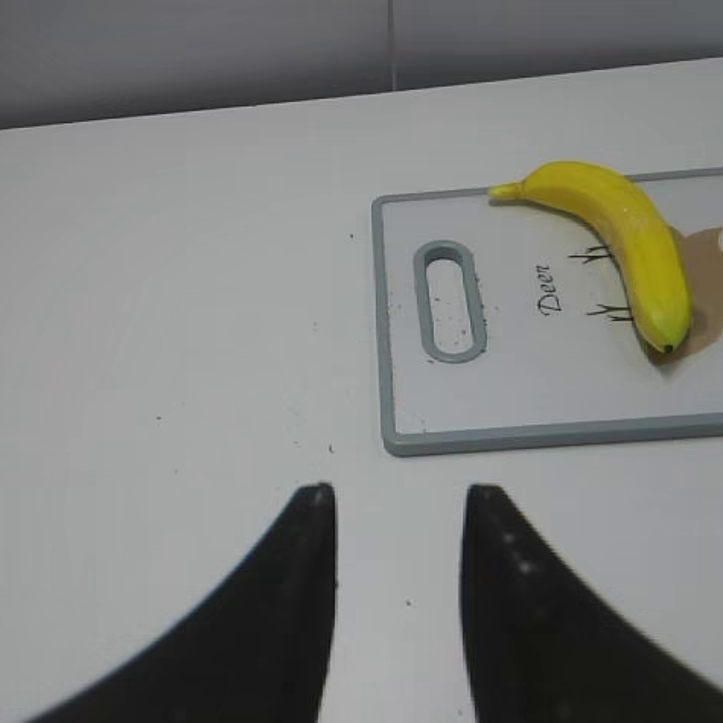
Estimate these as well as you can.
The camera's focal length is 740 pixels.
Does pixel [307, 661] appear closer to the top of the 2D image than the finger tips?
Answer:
no
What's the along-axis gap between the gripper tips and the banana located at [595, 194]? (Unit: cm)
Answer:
39.6
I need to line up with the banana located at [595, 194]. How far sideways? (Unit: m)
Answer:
0.134 right
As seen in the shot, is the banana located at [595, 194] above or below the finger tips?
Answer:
above
